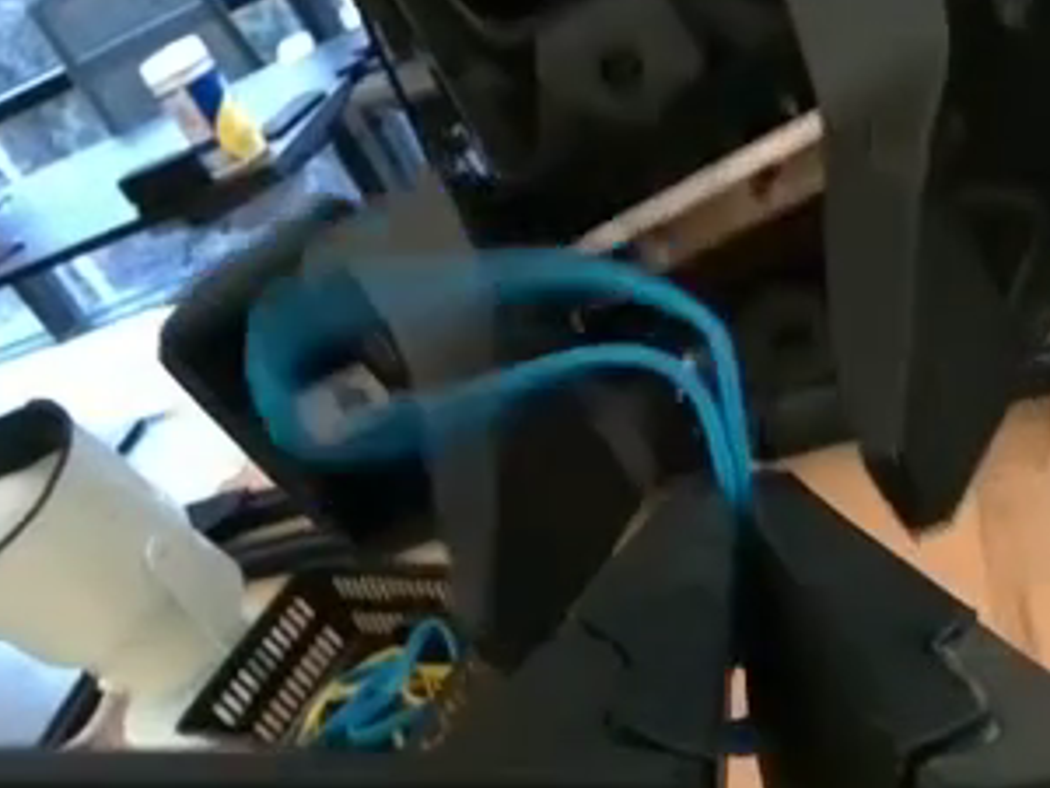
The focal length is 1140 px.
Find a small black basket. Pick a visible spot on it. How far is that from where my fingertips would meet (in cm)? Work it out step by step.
Where the fingertips would meet: at (728, 527), depth ≈ 11.0 cm
Small black basket: at (344, 614), depth ≈ 62.6 cm
Ahead = object depth − fingertip depth = 62.6 − 11.0 = 51.6 cm
Right of the fingertips ≈ -16.4 cm
Down from the fingertips ≈ 13.9 cm
Straight-line distance = √(ahead² + right² + down²) = √(51.6² + (-16.4)² + 13.9²) = 55.9 cm
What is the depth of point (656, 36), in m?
0.174
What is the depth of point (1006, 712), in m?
0.062
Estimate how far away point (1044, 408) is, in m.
0.555
